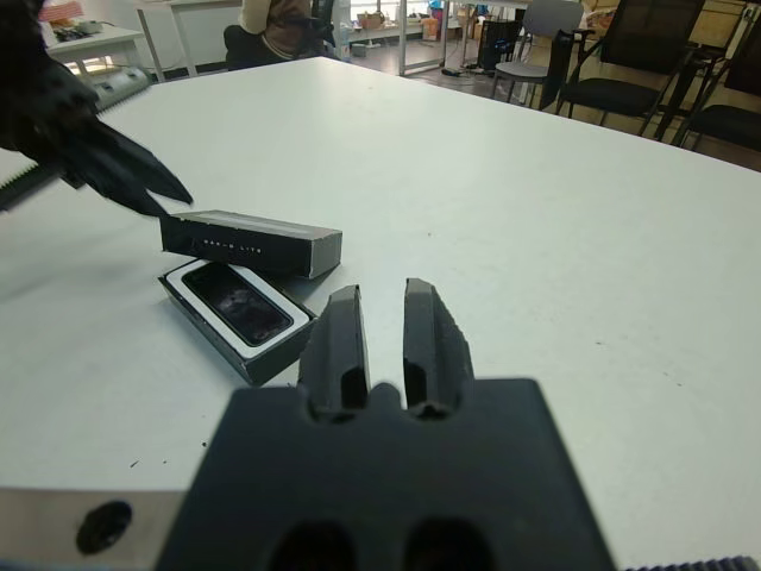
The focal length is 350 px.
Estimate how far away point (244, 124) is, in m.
0.506
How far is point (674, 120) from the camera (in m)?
1.644
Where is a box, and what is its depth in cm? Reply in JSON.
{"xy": [270, 246], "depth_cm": 22.7}
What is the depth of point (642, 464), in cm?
16.5
